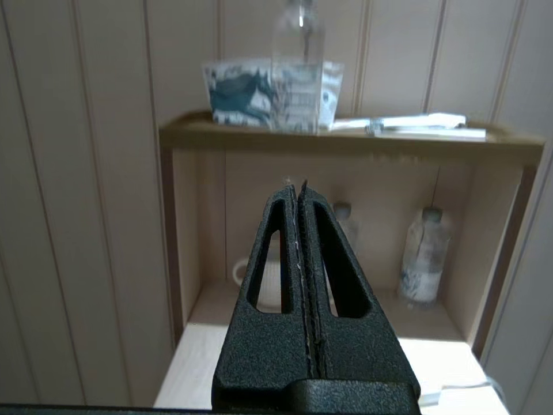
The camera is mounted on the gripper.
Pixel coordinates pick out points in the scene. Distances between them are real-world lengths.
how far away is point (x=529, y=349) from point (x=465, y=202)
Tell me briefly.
Straight line: 46.9 cm.
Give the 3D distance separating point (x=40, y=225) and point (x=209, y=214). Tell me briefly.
Somewhere around 39.0 cm.
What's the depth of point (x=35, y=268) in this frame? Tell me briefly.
About 82.5 cm.
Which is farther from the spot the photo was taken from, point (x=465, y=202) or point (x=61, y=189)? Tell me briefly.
point (x=61, y=189)
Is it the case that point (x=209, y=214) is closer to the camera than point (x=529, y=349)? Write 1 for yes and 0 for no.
1
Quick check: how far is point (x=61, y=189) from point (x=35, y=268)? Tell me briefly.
22.0 cm or so.
